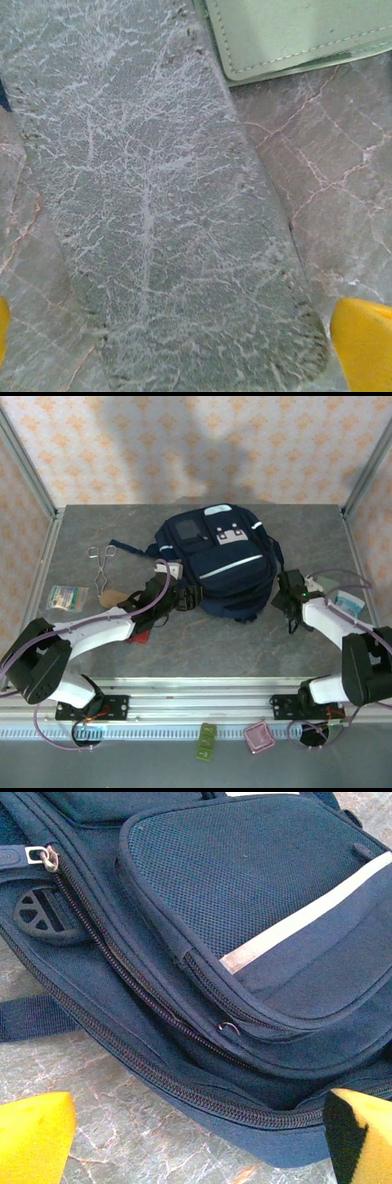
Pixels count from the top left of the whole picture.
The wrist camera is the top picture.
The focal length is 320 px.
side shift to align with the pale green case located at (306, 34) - right: 4.9 cm
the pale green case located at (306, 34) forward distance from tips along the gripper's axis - 6.1 cm
